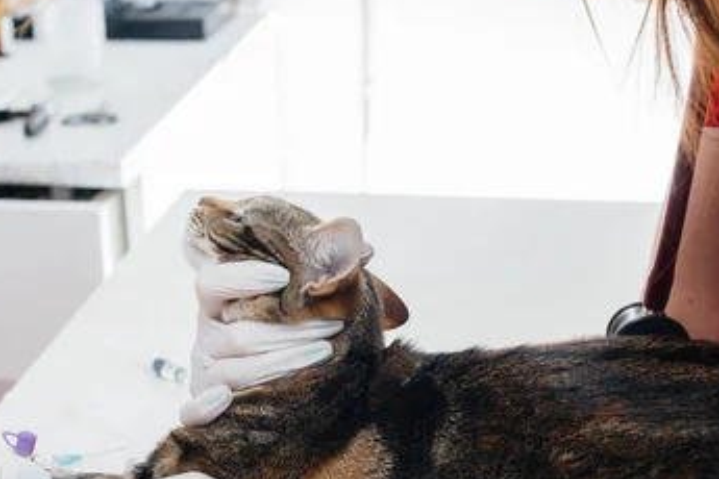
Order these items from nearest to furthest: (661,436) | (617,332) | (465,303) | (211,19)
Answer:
1. (661,436)
2. (617,332)
3. (465,303)
4. (211,19)

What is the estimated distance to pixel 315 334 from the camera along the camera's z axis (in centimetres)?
108

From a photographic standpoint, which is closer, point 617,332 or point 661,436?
point 661,436

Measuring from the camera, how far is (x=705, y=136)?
1.27m

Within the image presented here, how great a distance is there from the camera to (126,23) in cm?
269

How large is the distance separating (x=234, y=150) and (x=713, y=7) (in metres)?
1.93

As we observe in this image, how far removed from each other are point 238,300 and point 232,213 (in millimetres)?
110

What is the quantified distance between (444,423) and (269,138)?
1969 millimetres

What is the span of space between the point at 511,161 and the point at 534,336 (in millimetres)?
1568

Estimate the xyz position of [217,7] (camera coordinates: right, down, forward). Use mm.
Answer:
(-300, -492, 2788)

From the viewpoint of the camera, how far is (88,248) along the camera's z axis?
2.03m

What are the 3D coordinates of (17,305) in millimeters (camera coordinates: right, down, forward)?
(-549, 106, 2099)

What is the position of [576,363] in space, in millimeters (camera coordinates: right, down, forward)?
(179, 103, 1078)

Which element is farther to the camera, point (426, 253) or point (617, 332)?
point (426, 253)

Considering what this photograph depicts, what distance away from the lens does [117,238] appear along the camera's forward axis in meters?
2.10

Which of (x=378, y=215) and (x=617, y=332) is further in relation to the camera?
(x=378, y=215)

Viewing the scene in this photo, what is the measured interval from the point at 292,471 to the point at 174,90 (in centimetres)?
147

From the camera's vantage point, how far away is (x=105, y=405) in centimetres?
128

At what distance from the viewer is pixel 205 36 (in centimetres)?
270

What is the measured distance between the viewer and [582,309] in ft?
4.81

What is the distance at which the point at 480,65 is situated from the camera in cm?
288

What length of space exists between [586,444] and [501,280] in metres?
0.57

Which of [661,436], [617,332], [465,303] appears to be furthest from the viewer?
[465,303]
